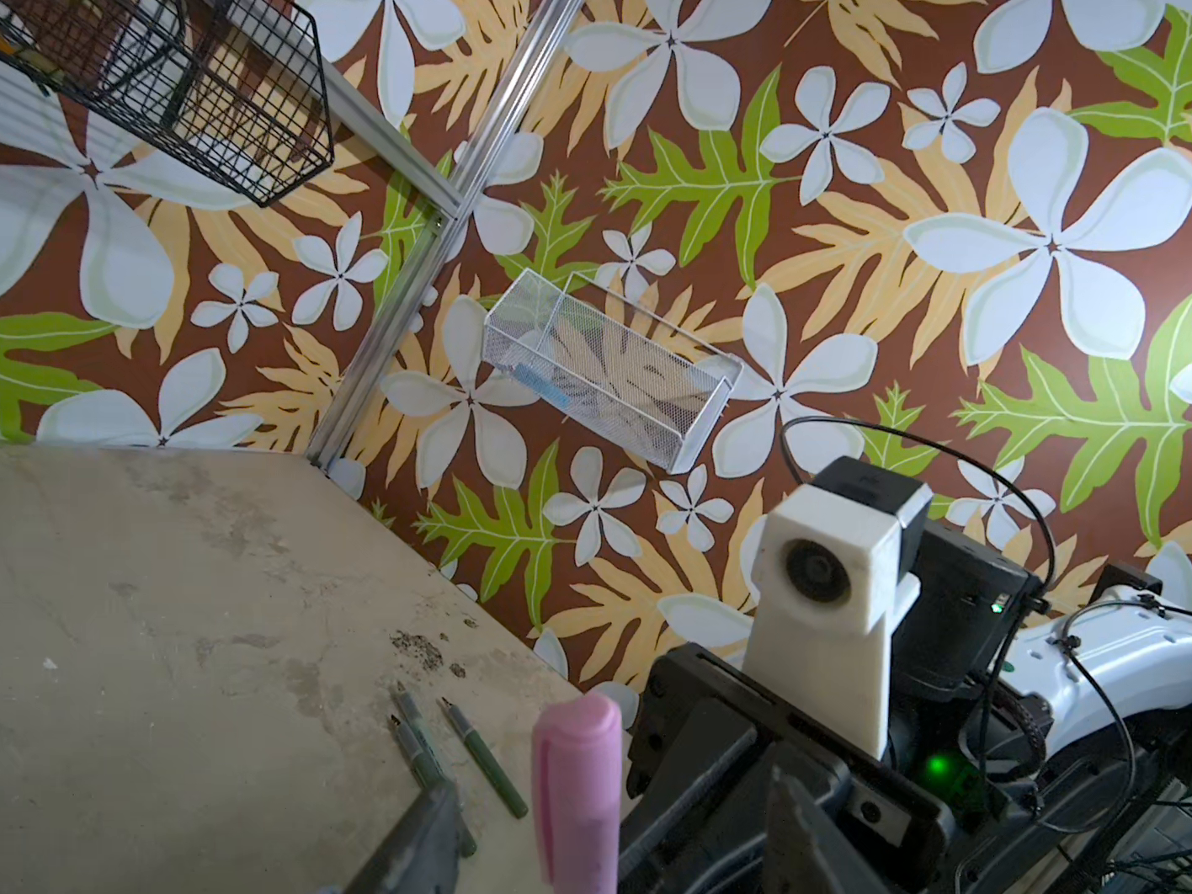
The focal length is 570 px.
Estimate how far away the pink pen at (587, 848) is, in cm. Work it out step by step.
Actual size ≈ 1.5 cm
Opposite edges: (538, 848), (618, 848)
Size in the image = 618 − 538 = 80 px
Depth = focal length × actual size ÷ size in the image = 570 × 1.5 ÷ 80 = 10.7 cm
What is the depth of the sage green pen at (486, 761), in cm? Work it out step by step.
Actual size ≈ 12.3 cm
Opposite edges: (442, 698), (524, 816)
Size in the image = √((524 − 442)² + (816 − 698)²) = 144 px
Depth = focal length × actual size ÷ size in the image = 570 × 12.3 ÷ 144 = 48.7 cm
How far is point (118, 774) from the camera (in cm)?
30.8
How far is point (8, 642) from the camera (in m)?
0.33
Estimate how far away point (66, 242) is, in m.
0.46
